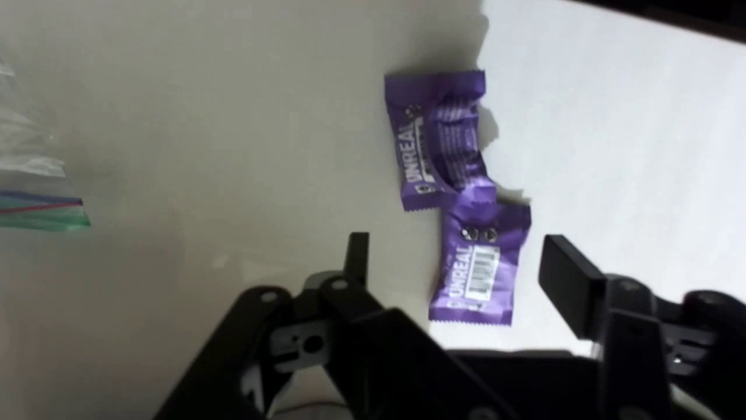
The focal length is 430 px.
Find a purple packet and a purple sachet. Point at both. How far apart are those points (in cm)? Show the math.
Purple packet: pixel (485, 228), depth ≈ 22.1 cm
Purple sachet: pixel (431, 101), depth ≈ 20.1 cm
Offset in the image plane ≈ 6.8 cm
Depth offset = 22.1 - 20.1 = 2.0 cm
Total distance = sqrt(offset in the image plane^2 + depth offset^2) = sqrt(6.8^2 + 2.0^2) = 7.1 cm
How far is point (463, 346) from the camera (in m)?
0.26
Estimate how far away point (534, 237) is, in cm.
23.4
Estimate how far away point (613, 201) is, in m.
0.23
